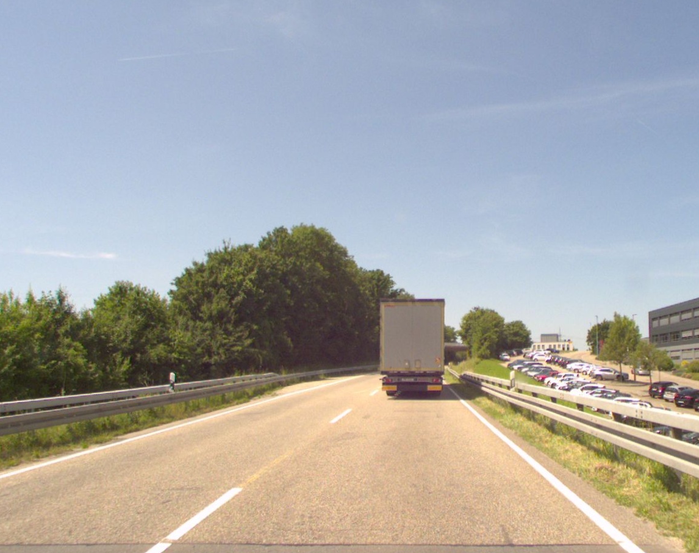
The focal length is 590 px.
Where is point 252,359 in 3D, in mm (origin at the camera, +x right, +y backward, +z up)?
(-7519, -46962, -6574)

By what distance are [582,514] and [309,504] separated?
9.53 feet

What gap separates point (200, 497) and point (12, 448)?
18.5 feet

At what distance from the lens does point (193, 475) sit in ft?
27.4

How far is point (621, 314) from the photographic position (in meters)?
71.9

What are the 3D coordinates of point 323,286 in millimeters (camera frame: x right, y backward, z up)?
(-2757, -69962, -1378)

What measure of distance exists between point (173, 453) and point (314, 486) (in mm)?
4166

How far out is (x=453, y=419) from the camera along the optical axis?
15.7 metres

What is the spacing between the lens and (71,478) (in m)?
8.46

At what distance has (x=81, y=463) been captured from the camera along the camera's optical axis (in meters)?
9.83

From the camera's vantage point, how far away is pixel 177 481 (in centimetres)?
794

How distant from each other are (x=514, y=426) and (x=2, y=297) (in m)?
25.8

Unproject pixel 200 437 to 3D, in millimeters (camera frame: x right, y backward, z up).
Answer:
(-3227, -12932, -3508)

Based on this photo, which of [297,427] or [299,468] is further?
[297,427]

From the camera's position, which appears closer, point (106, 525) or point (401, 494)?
point (106, 525)

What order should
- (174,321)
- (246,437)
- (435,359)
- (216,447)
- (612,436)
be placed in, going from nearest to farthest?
(612,436)
(216,447)
(246,437)
(435,359)
(174,321)

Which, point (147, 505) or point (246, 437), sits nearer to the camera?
point (147, 505)

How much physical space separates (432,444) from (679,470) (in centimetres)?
569

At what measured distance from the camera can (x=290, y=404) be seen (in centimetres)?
2270

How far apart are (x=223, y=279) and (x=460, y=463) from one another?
131 ft

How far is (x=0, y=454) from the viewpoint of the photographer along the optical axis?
409 inches

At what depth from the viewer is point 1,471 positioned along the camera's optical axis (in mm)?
9162

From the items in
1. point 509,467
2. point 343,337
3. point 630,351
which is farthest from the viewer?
point 343,337
